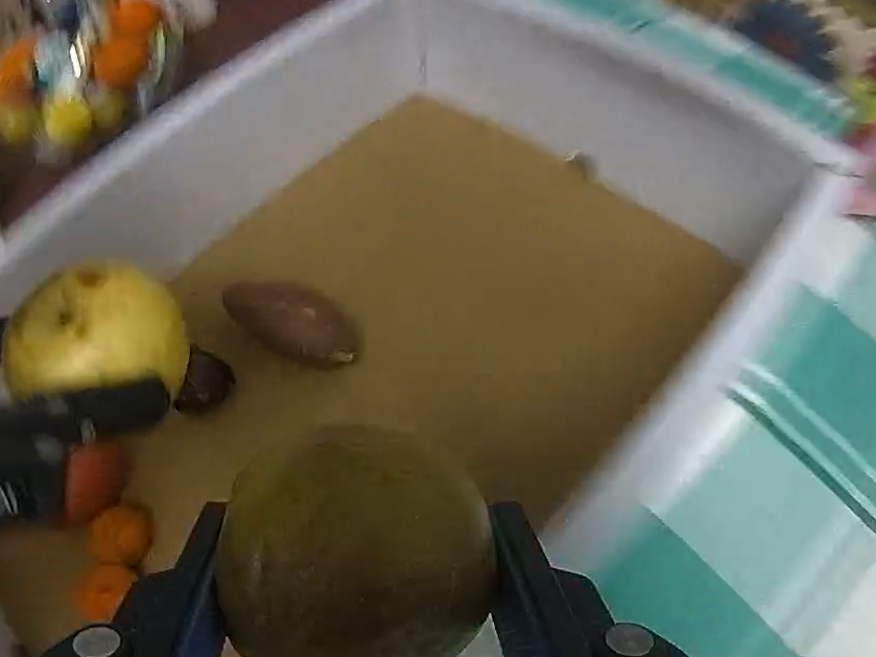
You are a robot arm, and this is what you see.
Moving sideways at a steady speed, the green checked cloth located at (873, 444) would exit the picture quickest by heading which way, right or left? right
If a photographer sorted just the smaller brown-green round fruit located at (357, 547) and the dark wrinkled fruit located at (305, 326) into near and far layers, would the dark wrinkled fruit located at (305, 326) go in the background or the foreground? the background
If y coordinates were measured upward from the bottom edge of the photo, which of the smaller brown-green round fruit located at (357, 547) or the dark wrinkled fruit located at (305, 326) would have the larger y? the dark wrinkled fruit
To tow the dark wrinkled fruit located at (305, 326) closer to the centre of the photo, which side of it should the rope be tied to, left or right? right
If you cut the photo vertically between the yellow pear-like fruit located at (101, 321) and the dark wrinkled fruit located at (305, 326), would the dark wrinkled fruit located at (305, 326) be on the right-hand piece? yes
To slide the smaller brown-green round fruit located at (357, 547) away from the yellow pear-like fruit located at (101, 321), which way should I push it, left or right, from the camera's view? right
